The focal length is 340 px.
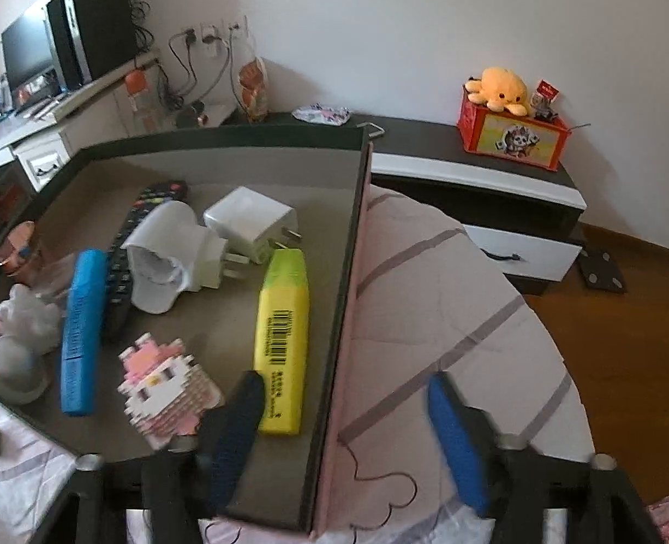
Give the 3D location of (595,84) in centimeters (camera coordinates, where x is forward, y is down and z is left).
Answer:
(78.0, -68.9, -91.0)

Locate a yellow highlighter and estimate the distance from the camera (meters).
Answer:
(280, 335), 0.158 meters

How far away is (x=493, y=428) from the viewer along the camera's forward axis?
0.252 ft

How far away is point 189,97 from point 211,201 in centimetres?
111.8

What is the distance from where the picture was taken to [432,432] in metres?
0.14

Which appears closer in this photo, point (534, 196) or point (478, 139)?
point (534, 196)

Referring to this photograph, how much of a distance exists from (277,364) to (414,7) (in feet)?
3.59

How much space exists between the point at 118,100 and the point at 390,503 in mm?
1207

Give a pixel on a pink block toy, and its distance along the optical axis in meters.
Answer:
[165,392], 0.125 meters

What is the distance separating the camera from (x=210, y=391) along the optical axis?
0.449ft

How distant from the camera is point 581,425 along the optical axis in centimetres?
13.4

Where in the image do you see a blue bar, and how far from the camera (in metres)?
(80, 330), 0.144 metres

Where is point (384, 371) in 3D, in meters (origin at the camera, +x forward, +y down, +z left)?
(0.161, 0.049, -0.025)

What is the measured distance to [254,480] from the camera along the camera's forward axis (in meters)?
0.12

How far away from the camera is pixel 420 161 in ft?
2.85

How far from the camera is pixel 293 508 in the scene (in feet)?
0.39

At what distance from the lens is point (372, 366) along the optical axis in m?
0.16

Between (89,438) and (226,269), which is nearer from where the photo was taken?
(89,438)

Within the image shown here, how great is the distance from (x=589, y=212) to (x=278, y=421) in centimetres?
159.3

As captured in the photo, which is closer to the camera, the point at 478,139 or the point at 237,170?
the point at 237,170
